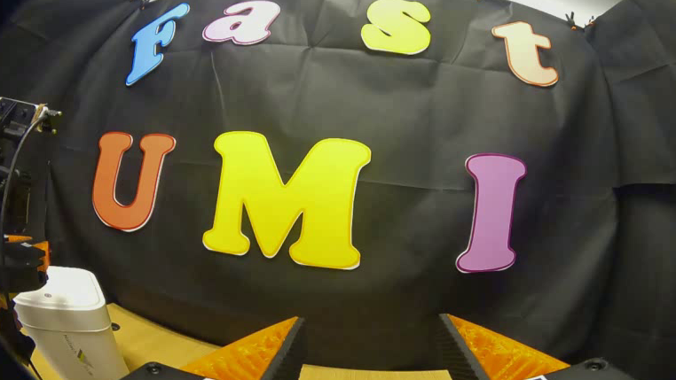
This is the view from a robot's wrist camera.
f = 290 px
[INFO] depth of pixel (479, 207) (cm): 56
[INFO] pixel (239, 57) range from camera (cm): 66
[INFO] pixel (546, 224) vs pixel (443, 72) closest: pixel (546, 224)
[INFO] depth of pixel (227, 164) (cm): 62
[INFO] viewer distance to pixel (171, 157) (cm): 63
[INFO] pixel (458, 235) camera range (cm): 56
